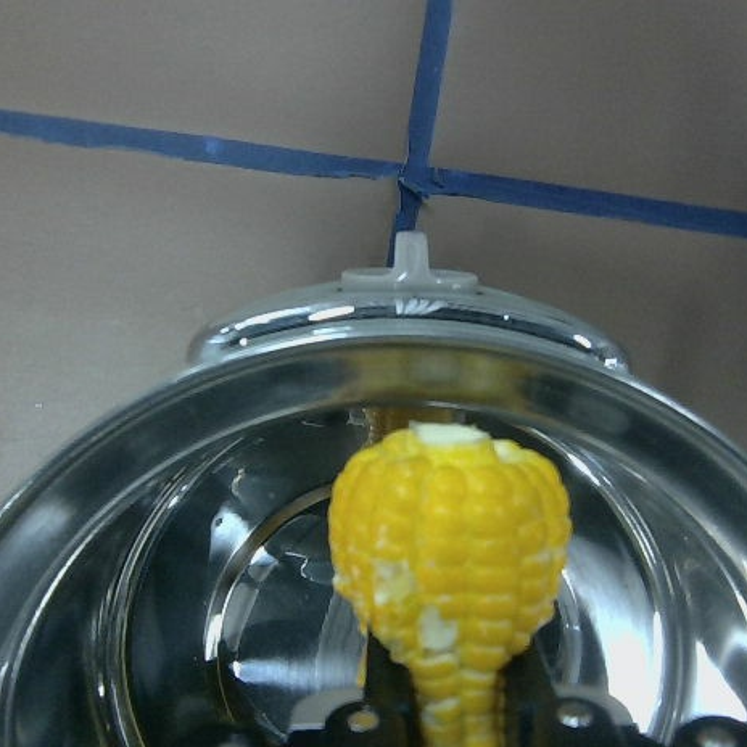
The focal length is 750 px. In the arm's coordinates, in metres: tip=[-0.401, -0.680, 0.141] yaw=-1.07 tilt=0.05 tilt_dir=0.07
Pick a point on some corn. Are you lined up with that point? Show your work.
Corn: at (449, 515)
Where the gripper would land: (413, 508)
Offset right in the picture: about 0.000 m
Offset up in the picture: about 0.037 m
Picture right, in the arm's axes = (cos(yaw), sin(yaw)) = (cos(-1.07), sin(-1.07)) = (0.480, -0.877)
Picture up, in the arm's axes = (-sin(yaw), cos(yaw)) = (0.877, 0.480)
Move = offset right * picture right + offset up * picture up = 0.000 * (0.480, -0.877) + 0.037 * (0.877, 0.480) = (0.032, 0.018) m
New position = tip + move = (-0.401, -0.680) + (0.032, 0.018) = (-0.369, -0.662) m
Distance to move = sqrt(0.032^2 + 0.018^2) = 0.037 m
Lined up (within 0.02 m)? 0.037 >= 0.02, so no
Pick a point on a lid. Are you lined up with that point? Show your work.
Lid: at (145, 599)
Where the gripper would land: (413, 508)
Offset right in the picture: about -0.090 m
Offset up in the picture: about -0.014 m
Picture right, in the arm's axes = (cos(yaw), sin(yaw)) = (cos(-1.07), sin(-1.07)) = (0.480, -0.877)
Picture up, in the arm's axes = (-sin(yaw), cos(yaw)) = (0.877, 0.480)
Move = offset right * picture right + offset up * picture up = -0.090 * (0.480, -0.877) + (-0.014) * (0.877, 0.480) = (-0.055, 0.072) m
New position = tip + move = (-0.401, -0.680) + (-0.055, 0.072) = (-0.456, -0.608) m
Distance to move = sqrt((-0.055)^2 + 0.072^2) = 0.091 m
Lined up (within 0.02 m)? 0.091 >= 0.02, so no
